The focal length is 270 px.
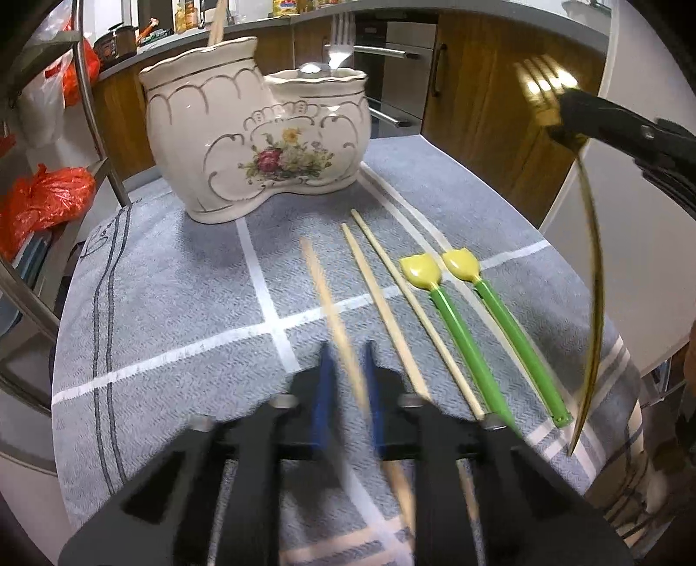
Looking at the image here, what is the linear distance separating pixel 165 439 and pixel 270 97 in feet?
0.692

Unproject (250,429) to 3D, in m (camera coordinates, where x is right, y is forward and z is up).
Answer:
(-0.026, 0.064, -0.040)

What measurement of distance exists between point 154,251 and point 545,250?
1.068 feet

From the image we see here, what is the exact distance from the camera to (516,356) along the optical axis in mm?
129

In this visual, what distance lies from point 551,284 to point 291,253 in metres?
0.195

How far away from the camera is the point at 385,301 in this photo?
0.148 m

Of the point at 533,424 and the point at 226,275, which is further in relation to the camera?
the point at 226,275

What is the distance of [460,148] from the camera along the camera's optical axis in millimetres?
528

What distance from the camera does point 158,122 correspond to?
0.112 metres

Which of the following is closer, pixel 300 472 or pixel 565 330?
pixel 300 472

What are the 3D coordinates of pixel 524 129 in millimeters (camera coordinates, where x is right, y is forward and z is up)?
(340, 357, 296)

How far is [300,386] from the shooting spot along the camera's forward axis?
0.091m

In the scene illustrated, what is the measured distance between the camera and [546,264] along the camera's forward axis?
17.4cm

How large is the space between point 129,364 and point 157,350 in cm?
2.3

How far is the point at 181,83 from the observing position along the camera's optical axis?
0.324 ft

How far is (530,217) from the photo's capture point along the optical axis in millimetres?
437

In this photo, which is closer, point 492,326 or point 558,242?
point 492,326

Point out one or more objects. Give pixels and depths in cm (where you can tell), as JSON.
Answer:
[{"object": "wooden chopstick", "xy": [331, 314], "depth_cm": 14.5}, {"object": "ceramic utensil holder", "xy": [257, 131], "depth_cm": 14.6}, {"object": "gold fork", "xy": [594, 261]}, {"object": "grey striped cloth", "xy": [174, 305], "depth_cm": 14.3}, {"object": "silver fork", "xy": [342, 44]}]
